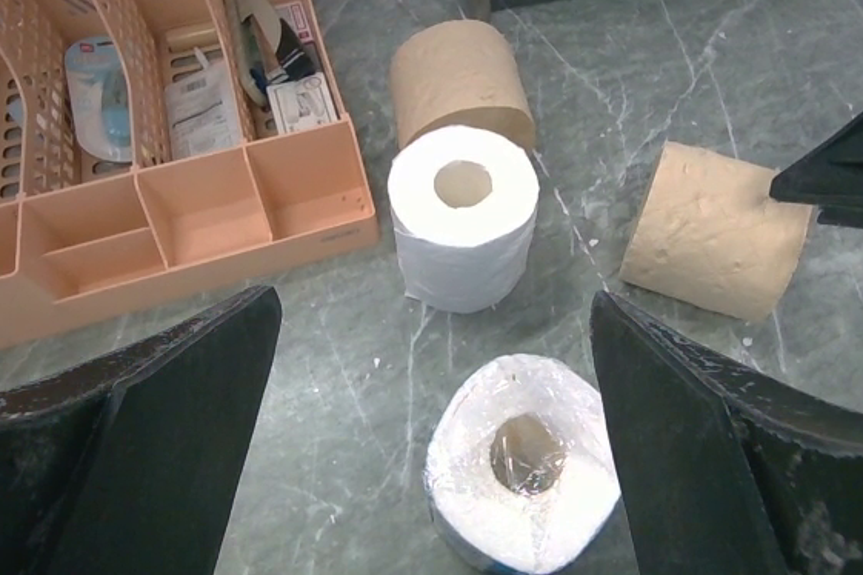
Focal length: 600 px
Input: Is the gap between the gripper fingertips and the tan-brown roll seen at (716,246) larger than 50 centimeters, measured in a straight line?
[A] No
[B] Yes
Output: A
Input: To get to the tan-brown roll seen at (716,246) in this view, which way must the white roll seen at (463,188) slide, left or right?
[A] left
[B] right
Output: B
